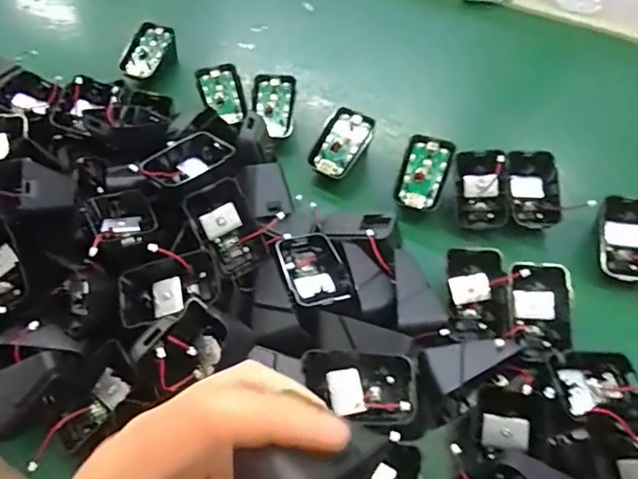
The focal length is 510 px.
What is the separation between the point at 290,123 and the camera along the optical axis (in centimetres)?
50.1

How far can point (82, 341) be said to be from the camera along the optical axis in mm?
350

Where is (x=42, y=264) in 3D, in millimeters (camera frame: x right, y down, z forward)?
(-202, 18, 373)

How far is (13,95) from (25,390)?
0.936ft

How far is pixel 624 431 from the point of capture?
0.951ft

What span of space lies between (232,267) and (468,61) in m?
0.506

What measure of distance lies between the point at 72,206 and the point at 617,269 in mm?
434

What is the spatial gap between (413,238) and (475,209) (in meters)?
0.063

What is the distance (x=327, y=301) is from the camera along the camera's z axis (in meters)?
0.364

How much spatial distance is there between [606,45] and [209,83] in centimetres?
50.6

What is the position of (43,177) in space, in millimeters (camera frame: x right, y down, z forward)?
(-200, -45, 370)

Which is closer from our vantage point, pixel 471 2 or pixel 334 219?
pixel 334 219

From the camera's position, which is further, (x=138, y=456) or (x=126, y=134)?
(x=126, y=134)

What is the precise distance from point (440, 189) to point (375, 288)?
13.4cm

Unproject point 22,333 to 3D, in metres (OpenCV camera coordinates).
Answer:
(-0.203, 0.065, 0.350)

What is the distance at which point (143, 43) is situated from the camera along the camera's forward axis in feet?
1.846

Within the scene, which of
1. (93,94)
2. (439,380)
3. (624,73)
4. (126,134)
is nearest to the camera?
(439,380)

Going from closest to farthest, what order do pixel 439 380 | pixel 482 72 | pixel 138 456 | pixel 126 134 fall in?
1. pixel 138 456
2. pixel 439 380
3. pixel 126 134
4. pixel 482 72

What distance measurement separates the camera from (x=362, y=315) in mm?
349

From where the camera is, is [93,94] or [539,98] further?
[539,98]

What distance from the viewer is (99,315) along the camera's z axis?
35.3 cm

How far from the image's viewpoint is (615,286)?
1.389ft

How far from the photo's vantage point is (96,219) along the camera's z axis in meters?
0.395
